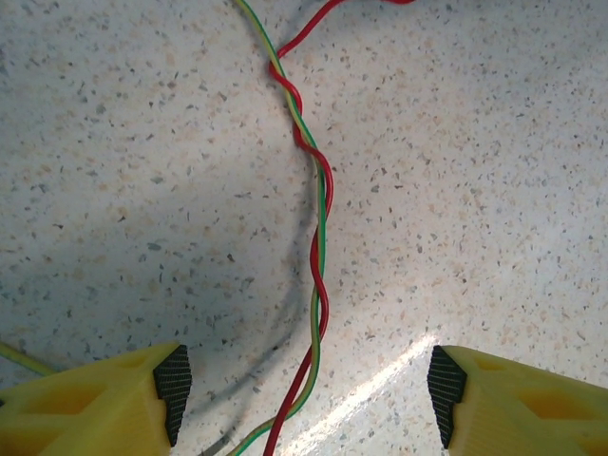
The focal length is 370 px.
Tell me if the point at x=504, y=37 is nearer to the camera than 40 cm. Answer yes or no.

Yes

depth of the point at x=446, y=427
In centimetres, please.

Approx. 8.4 cm

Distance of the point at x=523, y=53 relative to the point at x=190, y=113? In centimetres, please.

Approx. 18.2 cm

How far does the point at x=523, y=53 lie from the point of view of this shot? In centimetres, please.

Approx. 20.1 cm

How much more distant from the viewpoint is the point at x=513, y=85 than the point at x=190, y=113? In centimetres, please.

Approx. 4.4 cm

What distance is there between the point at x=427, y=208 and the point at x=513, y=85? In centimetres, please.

Approx. 8.9 cm

